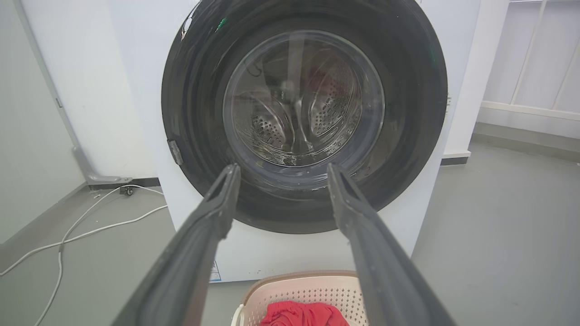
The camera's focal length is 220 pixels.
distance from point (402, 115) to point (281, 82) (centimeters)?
23.4

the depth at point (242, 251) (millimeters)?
563

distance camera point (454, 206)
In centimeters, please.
89.8

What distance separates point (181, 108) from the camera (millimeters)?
372

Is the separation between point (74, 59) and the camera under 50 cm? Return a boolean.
False

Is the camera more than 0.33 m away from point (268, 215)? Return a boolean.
True

